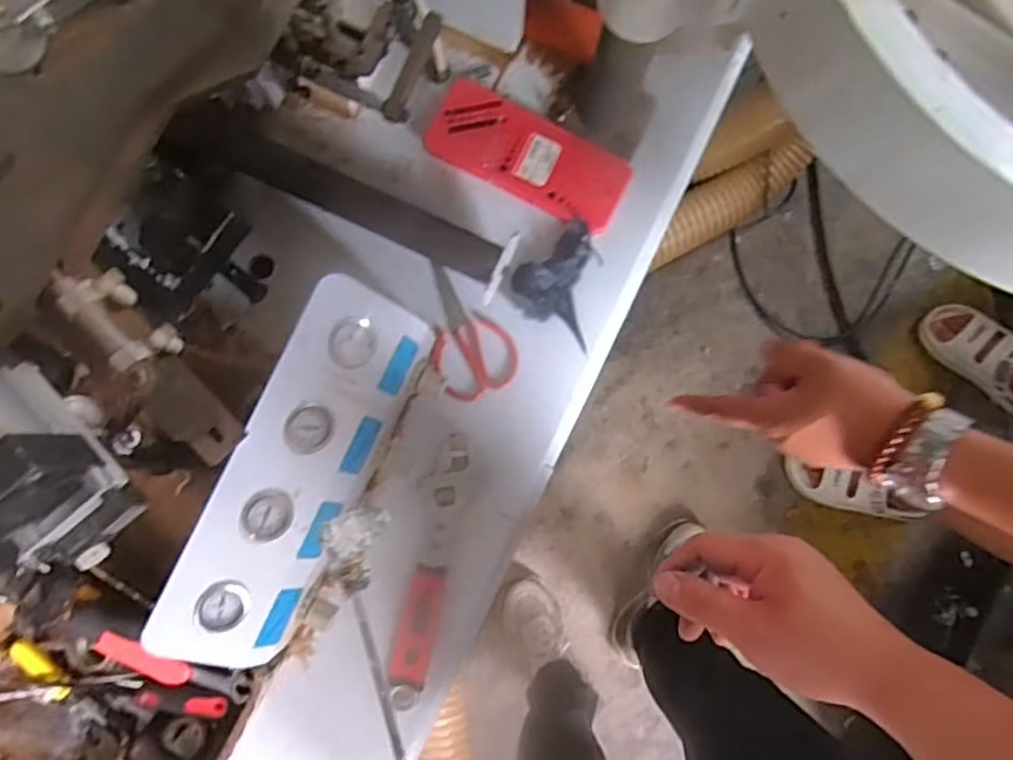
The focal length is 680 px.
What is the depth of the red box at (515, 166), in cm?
77.8
